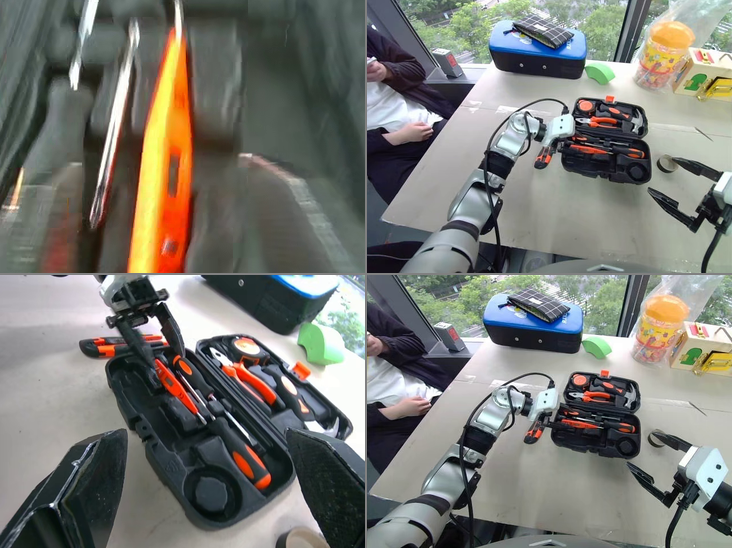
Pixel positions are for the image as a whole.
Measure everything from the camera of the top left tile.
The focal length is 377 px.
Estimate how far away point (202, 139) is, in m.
0.137
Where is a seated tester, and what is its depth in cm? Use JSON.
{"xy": [160, 182], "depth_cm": 11.9}
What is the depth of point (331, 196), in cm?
7.3
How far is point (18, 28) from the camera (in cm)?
16.2
